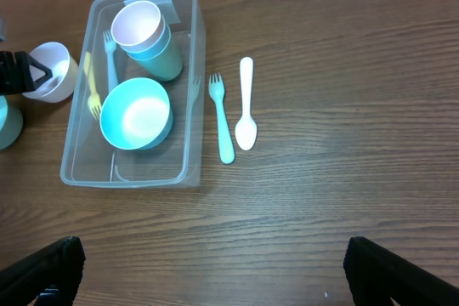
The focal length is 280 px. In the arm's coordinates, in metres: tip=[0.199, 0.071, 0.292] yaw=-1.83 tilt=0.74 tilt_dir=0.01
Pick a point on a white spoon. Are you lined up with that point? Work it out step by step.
White spoon: at (245, 127)
Going straight down, the gripper lands at: (262, 236)
Error right in the image ≈ -0.019 m
Error up in the image ≈ 0.159 m
Image right, in the arm's axes = (cos(yaw), sin(yaw)) = (cos(-1.83), sin(-1.83)) = (-0.256, -0.967)
Image up, in the arm's axes = (-sin(yaw), cos(yaw)) = (0.967, -0.256)
Move = error right × image right + error up × image up = -0.019 × (-0.256, -0.967) + 0.159 × (0.967, -0.256) = (0.159, -0.022) m
Goal = tip + move = (0.199, 0.071) + (0.159, -0.022) = (0.358, 0.049) m
Distance to move = √(0.159² + (-0.022)²) = 0.161 m
Lined up (within 0.02 m)? 0.161 ≥ 0.02, so no
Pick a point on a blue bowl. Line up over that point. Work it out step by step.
Blue bowl: at (136, 120)
Going straight down, the gripper lands at: (262, 236)
Error right in the image ≈ -0.201 m
Error up in the image ≈ 0.186 m
Image right, in the arm's axes = (cos(yaw), sin(yaw)) = (cos(-1.83), sin(-1.83)) = (-0.256, -0.967)
Image up, in the arm's axes = (-sin(yaw), cos(yaw)) = (0.967, -0.256)
Move = error right × image right + error up × image up = -0.201 × (-0.256, -0.967) + 0.186 × (0.967, -0.256) = (0.231, 0.147) m
Goal = tip + move = (0.199, 0.071) + (0.231, 0.147) = (0.430, 0.218) m
Distance to move = √(0.231² + 0.147²) = 0.274 m
Lined up before moving (within 0.02 m)? 0.274 ≥ 0.02, so no
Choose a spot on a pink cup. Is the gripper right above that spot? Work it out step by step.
Pink cup: at (138, 25)
Going straight down, the gripper lands at: (262, 236)
Error right in the image ≈ -0.156 m
Error up in the image ≈ 0.287 m
Image right, in the arm's axes = (cos(yaw), sin(yaw)) = (cos(-1.83), sin(-1.83)) = (-0.256, -0.967)
Image up, in the arm's axes = (-sin(yaw), cos(yaw)) = (0.967, -0.256)
Move = error right × image right + error up × image up = -0.156 × (-0.256, -0.967) + 0.287 × (0.967, -0.256) = (0.317, 0.077) m
Goal = tip + move = (0.199, 0.071) + (0.317, 0.077) = (0.516, 0.148) m
Distance to move = √(0.317² + 0.077²) = 0.326 m
Lined up (within 0.02 m)? 0.326 ≥ 0.02, so no
